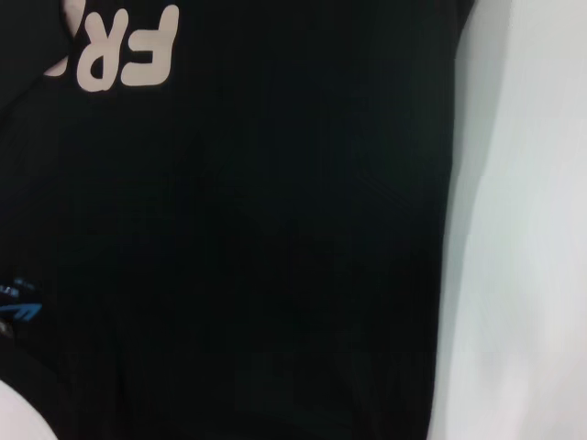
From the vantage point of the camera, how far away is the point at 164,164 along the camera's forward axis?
30.6 cm

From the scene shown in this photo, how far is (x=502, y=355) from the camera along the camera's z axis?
22.4 cm

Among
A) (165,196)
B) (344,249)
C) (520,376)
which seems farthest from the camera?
(165,196)

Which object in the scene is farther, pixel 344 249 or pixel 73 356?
pixel 73 356

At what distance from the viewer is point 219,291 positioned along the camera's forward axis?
0.282m

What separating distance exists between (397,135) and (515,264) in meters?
0.076

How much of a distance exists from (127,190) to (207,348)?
0.102 m

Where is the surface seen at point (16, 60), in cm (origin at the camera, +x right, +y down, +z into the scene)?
(-18.4, -10.5, 36.4)

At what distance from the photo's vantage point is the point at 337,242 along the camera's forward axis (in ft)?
0.848

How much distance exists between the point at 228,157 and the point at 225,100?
0.031m

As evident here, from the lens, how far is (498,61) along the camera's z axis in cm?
24.0

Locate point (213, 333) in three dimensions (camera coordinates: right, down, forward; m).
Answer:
(-0.043, 0.056, 0.280)

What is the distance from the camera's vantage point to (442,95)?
24.7cm

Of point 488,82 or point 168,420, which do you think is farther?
point 168,420

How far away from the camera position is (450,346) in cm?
23.3

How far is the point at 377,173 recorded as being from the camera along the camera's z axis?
10.03 inches

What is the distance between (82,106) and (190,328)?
15.3 cm

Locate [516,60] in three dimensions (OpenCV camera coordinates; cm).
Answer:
(9.2, -6.8, 23.7)

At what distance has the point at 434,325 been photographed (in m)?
0.236

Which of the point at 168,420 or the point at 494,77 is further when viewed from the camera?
the point at 168,420

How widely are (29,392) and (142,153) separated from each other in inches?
6.05

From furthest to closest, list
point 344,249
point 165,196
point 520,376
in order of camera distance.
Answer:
1. point 165,196
2. point 344,249
3. point 520,376

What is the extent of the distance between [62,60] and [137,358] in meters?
0.190
